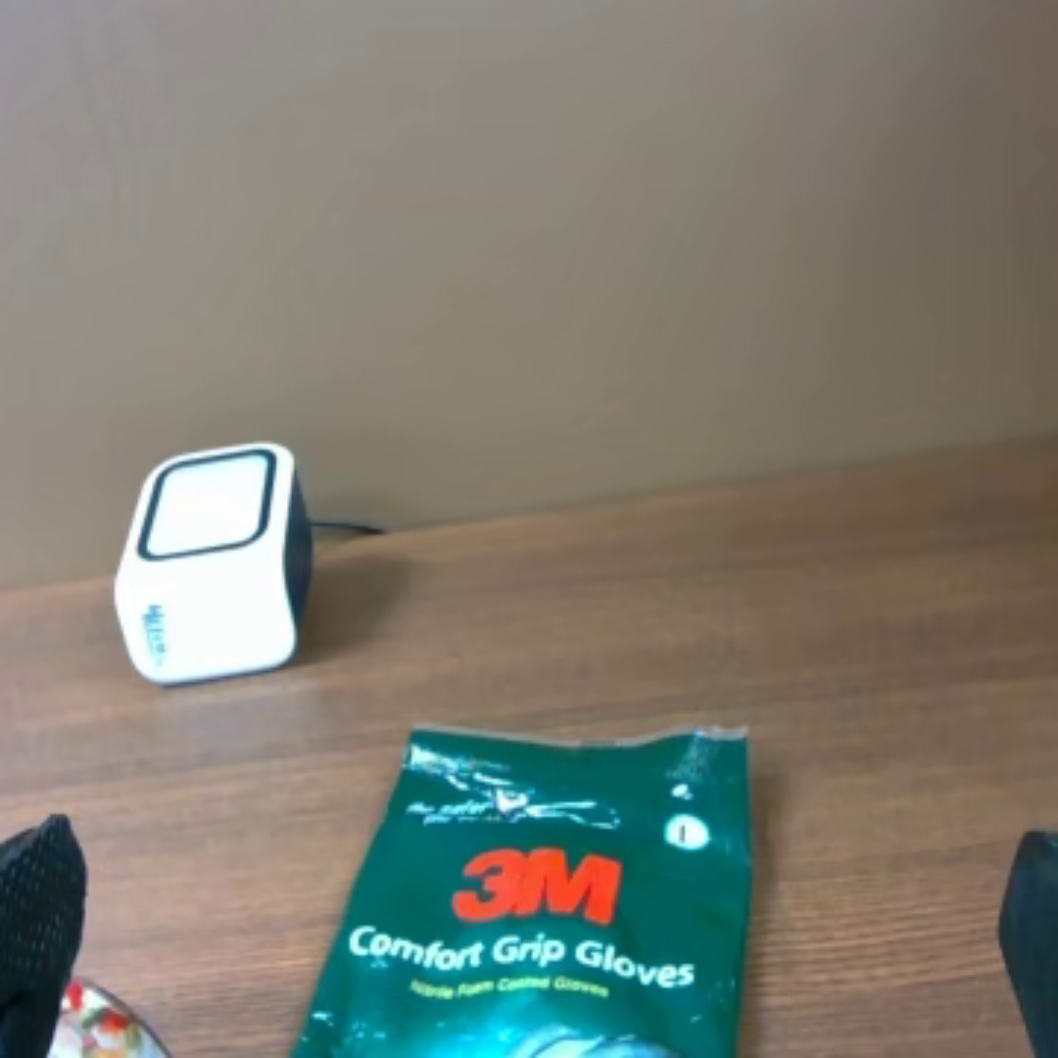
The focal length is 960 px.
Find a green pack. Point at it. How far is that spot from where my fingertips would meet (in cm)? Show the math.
Where the fingertips would meet: pixel (541, 876), depth ≈ 9.5 cm
Green pack: pixel (542, 936), depth ≈ 29.6 cm
Ahead = object depth - fingertip depth = 29.6 - 9.5 = 20.1 cm
Right of the fingertips ≈ 0.0 cm
Down from the fingertips ≈ 9.3 cm
Straight-line distance = sqrt(ahead^2 + right^2 + down^2) = sqrt(20.1^2 + 0.0^2 + 9.3^2) = 22.1 cm
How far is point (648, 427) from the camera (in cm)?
61.8
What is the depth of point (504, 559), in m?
0.582
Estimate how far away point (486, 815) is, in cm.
35.1
